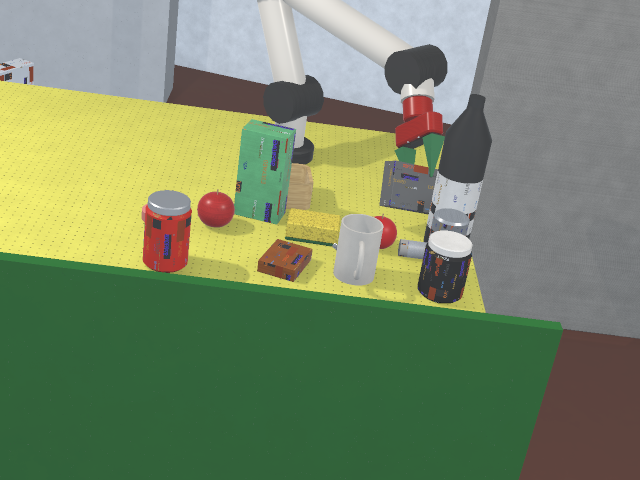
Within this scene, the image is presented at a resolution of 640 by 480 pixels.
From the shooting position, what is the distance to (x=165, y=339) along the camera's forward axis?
1.344 meters

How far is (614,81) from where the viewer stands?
9.649ft

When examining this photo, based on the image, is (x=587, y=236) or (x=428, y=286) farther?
(x=587, y=236)

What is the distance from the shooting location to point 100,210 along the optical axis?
6.225 feet

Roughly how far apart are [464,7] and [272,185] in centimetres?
306.6

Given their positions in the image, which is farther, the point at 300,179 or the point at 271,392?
the point at 300,179

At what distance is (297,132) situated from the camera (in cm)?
218.8

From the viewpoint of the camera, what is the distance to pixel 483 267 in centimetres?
324.6

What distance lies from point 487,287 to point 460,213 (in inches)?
59.47

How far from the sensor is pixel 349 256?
5.754ft

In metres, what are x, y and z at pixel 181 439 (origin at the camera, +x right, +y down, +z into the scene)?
(-0.200, 0.287, 1.424)

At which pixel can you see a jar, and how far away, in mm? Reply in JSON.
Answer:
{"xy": [167, 231], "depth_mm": 1682}

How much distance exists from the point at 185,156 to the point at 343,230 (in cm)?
56.6

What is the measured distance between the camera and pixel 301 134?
2198 mm

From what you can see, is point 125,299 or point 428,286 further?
point 428,286

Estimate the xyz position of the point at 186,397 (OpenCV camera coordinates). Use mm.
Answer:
(-188, 221, 1389)

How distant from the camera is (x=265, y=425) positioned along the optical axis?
1.410 metres

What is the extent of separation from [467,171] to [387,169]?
185 millimetres

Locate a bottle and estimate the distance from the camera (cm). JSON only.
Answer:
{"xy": [462, 163], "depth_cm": 183.9}
